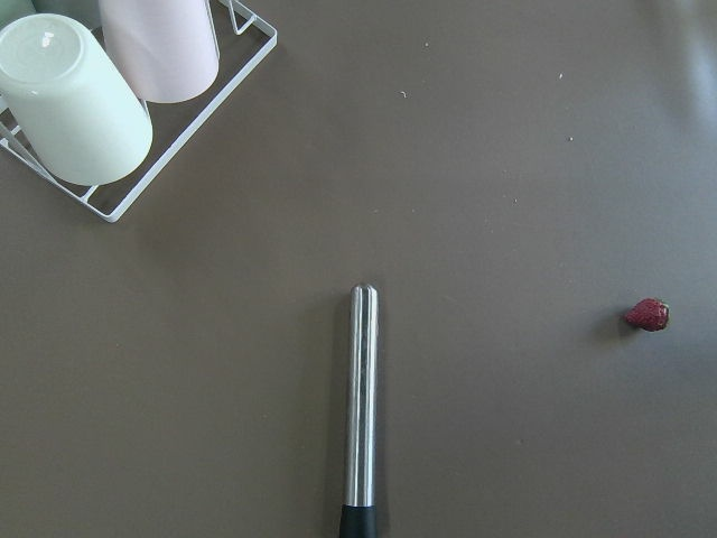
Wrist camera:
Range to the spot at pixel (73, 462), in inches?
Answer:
Depth: 15.0 inches.
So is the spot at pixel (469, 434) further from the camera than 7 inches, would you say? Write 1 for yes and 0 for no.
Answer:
1
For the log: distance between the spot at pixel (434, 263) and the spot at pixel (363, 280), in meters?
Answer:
0.067 meters
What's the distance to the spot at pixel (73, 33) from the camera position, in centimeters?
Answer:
Looks like 28.5 centimeters.
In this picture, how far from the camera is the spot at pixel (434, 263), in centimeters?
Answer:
I'd say 47.1 centimeters.
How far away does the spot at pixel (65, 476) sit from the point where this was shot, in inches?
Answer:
14.9 inches, roughly.
